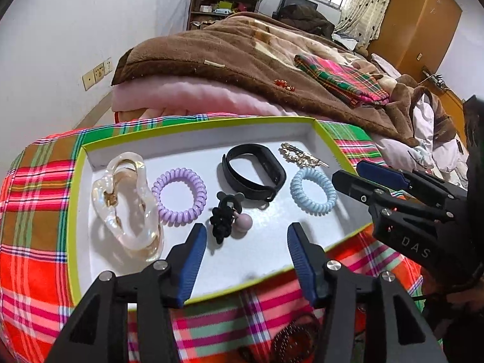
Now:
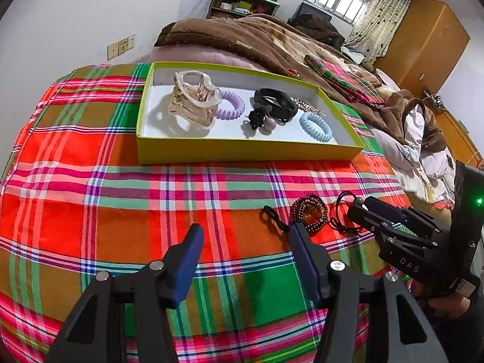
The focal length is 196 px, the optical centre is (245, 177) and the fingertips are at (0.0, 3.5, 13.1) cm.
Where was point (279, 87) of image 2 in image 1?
[259, 135]
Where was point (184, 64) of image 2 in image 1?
[124, 134]
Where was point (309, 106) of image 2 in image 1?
[303, 154]
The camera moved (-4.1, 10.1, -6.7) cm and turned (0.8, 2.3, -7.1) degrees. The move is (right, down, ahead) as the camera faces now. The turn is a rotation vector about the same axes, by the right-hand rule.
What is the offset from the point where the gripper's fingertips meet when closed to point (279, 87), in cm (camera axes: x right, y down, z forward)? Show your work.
Same point in image 1: (259, 135)
Lens distortion: too large to triangulate
Depth by eye ≈ 29.4 cm
Right of the camera ≈ 5.5 cm
Down from the camera ≈ -14.7 cm
From the fingertips = (right, down, depth) - fingertips = (5.5, -14.7, 29.4) - (0.0, 3.5, 13.1) = (5.5, -18.2, 16.3) cm
If I closed now, would that point be between the fingertips? no
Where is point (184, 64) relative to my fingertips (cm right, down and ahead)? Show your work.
Same point in image 1: (124, 134)
Lens distortion: too large to triangulate
Depth by eye ≈ 22.2 cm
Right of the camera ≈ -8.3 cm
Down from the camera ≈ -15.2 cm
From the fingertips = (right, down, depth) - fingertips = (-8.3, -15.2, 22.2) - (0.0, 3.5, 13.1) = (-8.3, -18.7, 9.1) cm
If I closed now, would that point be between the fingertips? no
